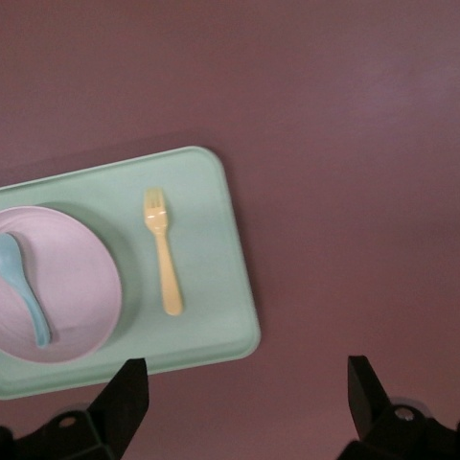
[INFO] the plate at pixel [41, 284] side-to-side offset: 10.6 in to the left
